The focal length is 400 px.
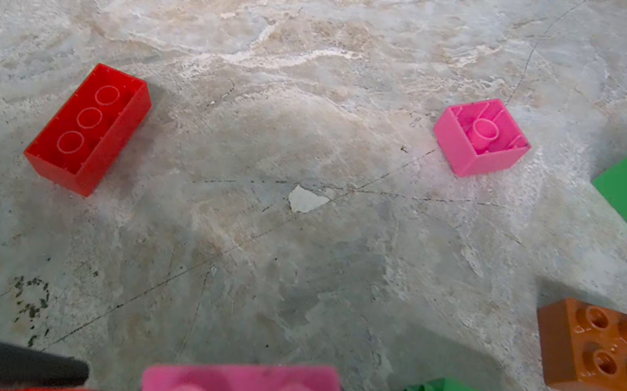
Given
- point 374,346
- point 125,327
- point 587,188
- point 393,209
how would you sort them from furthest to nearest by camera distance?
point 587,188 > point 393,209 > point 374,346 > point 125,327

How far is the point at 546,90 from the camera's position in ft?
0.960

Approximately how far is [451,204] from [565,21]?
19.5 centimetres

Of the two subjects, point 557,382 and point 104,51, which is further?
point 104,51

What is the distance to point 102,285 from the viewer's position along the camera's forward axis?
167 millimetres

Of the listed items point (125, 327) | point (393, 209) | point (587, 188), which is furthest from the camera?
point (587, 188)

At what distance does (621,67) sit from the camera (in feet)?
1.048

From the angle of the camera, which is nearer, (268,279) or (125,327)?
(125,327)

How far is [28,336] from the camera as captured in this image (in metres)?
0.151

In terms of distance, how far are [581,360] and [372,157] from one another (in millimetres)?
118

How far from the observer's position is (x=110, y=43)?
0.757 feet

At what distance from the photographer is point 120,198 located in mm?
187

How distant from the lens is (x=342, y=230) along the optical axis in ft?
0.691

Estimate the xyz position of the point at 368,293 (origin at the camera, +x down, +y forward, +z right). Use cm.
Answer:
(4.2, 19.9, 2.3)

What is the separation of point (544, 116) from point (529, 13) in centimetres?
9.8

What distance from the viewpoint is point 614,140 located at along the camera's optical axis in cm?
28.2

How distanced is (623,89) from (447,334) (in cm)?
21.9

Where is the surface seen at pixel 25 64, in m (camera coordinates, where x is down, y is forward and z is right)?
(-0.075, 0.211, -0.177)

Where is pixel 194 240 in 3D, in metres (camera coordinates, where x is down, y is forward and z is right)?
(0.020, 0.188, -0.058)

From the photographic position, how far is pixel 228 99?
230 mm

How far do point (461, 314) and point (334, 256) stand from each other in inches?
2.40

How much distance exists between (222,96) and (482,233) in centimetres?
15.5

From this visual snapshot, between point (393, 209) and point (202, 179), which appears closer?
point (202, 179)
